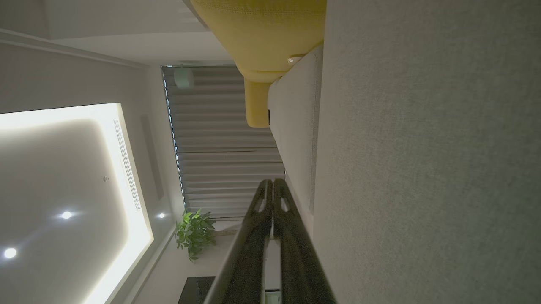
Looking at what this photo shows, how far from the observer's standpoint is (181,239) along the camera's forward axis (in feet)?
11.469

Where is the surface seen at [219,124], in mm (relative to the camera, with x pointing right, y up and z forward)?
(-957, 831, 3874)

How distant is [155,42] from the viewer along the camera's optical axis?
1906 mm

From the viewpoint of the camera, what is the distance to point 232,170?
4.182 meters

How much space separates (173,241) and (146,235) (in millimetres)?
842

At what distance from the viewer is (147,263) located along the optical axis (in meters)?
3.210

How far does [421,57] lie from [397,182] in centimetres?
9.6

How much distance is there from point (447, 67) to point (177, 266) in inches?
154.56

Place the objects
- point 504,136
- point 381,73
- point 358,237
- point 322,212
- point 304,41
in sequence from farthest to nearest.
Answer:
1. point 304,41
2. point 322,212
3. point 358,237
4. point 381,73
5. point 504,136

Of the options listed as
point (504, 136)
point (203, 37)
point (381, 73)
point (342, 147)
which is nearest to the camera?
point (504, 136)

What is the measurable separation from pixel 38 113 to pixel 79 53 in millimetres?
833

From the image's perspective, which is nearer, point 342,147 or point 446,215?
point 446,215

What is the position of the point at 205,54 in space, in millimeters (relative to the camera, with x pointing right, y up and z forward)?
(-817, 1435, 2576)

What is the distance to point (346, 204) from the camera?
0.877ft

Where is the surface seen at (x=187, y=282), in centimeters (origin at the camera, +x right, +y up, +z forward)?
(-118.9, -163.3, 294.3)

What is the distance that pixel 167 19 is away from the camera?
158.9 centimetres

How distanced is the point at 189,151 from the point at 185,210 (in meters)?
1.292

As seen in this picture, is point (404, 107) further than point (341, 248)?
No

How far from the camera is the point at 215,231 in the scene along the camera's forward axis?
12.778 feet

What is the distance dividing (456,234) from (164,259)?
4.081 metres

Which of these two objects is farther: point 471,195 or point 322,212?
point 322,212

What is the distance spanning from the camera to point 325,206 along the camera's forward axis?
0.356 meters

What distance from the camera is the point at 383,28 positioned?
0.186 metres
